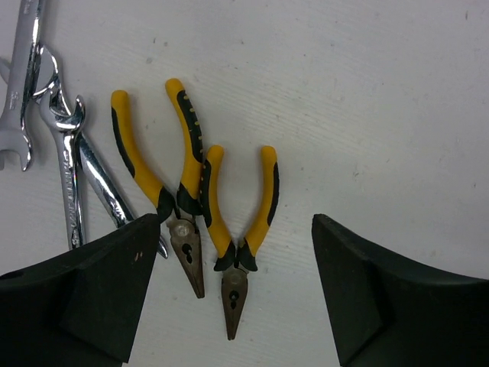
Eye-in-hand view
distance from fingertips to the wrench at pixel (14, 138):
16.6 cm.
